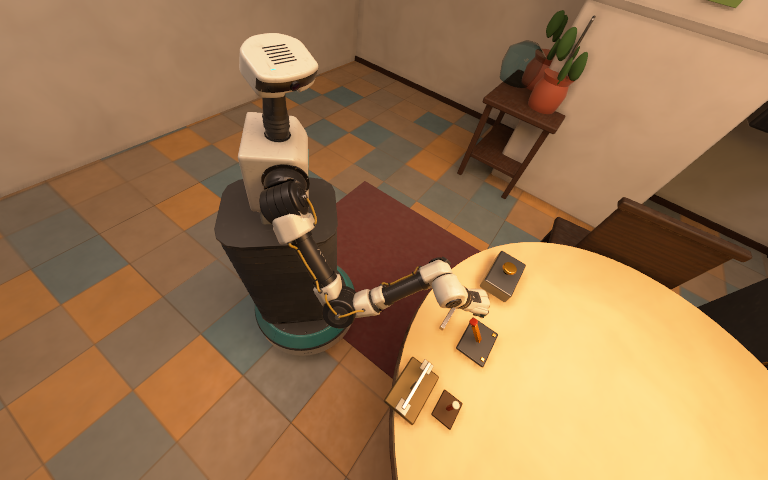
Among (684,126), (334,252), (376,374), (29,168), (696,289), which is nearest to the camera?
(334,252)

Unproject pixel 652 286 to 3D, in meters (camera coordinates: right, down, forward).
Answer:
(1.252, 0.217, 1.331)

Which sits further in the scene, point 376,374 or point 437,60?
point 437,60

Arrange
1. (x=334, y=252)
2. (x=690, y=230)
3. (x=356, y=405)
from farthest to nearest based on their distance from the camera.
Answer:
(x=356, y=405)
(x=690, y=230)
(x=334, y=252)

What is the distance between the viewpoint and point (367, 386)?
5.191 ft

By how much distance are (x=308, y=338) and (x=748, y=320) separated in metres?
2.24

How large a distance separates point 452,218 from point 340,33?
9.657 ft

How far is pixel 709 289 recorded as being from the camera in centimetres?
237.5

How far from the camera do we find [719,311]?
5.318 feet

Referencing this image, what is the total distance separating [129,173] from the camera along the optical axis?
7.439 feet

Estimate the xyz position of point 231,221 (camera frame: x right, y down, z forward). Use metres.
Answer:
(-0.509, -0.062, 0.952)

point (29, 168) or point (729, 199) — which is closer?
point (29, 168)

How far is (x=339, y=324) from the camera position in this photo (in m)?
0.80

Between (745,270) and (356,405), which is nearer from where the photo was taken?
(356,405)

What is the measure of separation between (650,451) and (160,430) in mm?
1968

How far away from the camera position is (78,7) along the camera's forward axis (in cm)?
180.5

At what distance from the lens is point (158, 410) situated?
1.39 m

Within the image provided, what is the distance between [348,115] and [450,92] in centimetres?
138.4

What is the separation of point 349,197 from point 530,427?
1.95 metres

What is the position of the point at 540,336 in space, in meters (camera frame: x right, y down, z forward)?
(0.603, 0.372, 1.100)

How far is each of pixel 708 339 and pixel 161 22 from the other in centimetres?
381.3

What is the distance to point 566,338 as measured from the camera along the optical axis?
3.641ft

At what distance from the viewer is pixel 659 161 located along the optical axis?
2.06 m
